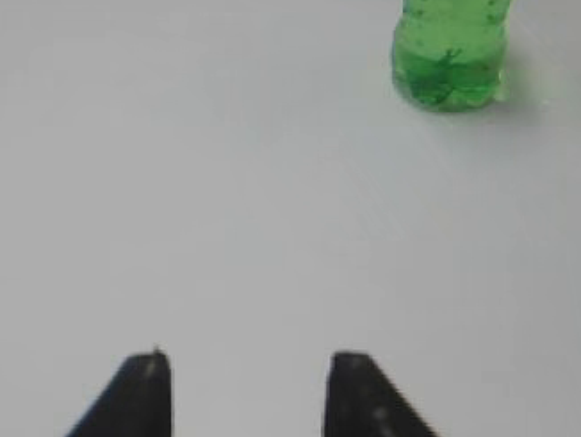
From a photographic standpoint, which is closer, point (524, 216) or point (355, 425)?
point (355, 425)

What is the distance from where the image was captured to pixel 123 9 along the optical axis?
0.54 metres

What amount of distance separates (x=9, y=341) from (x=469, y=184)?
9.22 inches

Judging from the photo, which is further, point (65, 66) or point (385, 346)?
point (65, 66)

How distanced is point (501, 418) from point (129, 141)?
0.23 m

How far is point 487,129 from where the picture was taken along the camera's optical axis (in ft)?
1.55

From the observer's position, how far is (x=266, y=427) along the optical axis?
356 mm

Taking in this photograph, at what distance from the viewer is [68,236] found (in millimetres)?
416

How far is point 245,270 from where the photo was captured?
16.02 inches

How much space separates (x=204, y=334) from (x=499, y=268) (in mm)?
140

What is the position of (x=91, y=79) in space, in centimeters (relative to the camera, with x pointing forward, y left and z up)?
(49.1, 11.4, 8.0)

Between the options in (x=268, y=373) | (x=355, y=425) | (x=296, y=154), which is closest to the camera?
(x=355, y=425)

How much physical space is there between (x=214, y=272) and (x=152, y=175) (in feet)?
0.23

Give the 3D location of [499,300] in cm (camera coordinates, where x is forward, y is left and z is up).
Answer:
(40.1, -9.3, -3.6)

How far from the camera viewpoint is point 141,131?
18.29 inches

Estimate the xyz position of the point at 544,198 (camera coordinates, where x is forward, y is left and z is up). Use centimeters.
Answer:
(44.2, -12.4, 1.0)

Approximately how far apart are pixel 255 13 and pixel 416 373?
0.857 ft

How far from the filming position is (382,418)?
0.10m

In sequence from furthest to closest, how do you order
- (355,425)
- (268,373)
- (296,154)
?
(296,154) > (268,373) > (355,425)

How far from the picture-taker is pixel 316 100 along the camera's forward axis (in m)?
0.48

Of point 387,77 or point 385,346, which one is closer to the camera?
point 385,346

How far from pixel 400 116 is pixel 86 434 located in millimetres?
401

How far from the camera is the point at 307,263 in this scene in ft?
1.35
